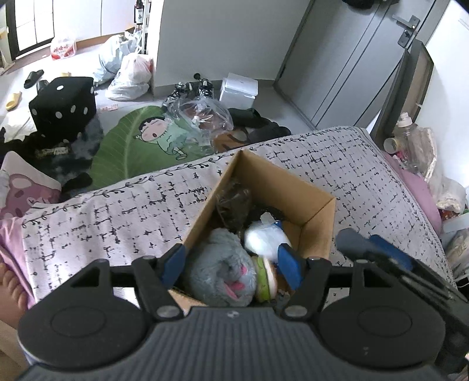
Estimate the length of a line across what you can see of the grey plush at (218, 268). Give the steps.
Actual span ≈ 8.2 cm
Edges: (191, 252), (256, 290)
Apparent span = √((256 − 191)² + (290 − 252)²) = 75 px
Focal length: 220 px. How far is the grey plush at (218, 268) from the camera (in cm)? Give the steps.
Distance from the camera = focal length × actual span / apparent span = 220 × 8.2 / 75 = 24.1 cm
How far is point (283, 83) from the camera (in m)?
1.439
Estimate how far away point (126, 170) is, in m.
0.825
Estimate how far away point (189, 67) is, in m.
1.083
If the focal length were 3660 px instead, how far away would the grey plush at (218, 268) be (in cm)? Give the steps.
Distance from the camera = focal length × actual span / apparent span = 3660 × 8.2 / 75 = 400.2 cm
